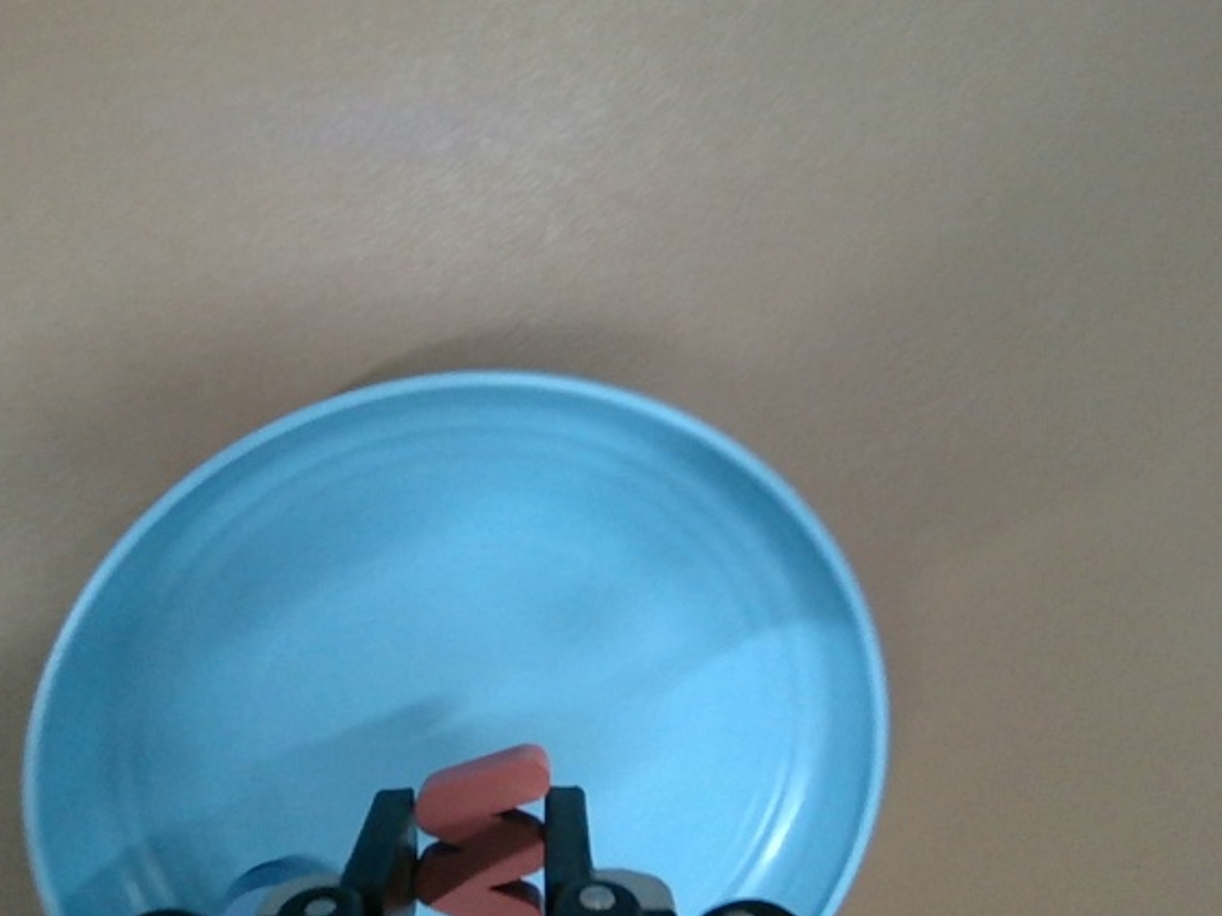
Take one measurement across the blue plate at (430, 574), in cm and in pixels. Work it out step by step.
Real size ≈ 18.1 cm
Edge pixels: (49, 667), (876, 643)
Apparent size = √((876 − 49)² + (667 − 643)²) = 827 px
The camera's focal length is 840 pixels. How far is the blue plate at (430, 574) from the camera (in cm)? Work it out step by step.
Distance = focal length × real size ÷ apparent size = 840 × 18.1 ÷ 827 = 18.4 cm
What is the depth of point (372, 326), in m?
0.187
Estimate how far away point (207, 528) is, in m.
0.178
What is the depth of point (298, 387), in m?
0.188
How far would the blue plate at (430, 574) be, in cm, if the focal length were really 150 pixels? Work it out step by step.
Distance = focal length × real size ÷ apparent size = 150 × 18.1 ÷ 827 = 3.3 cm
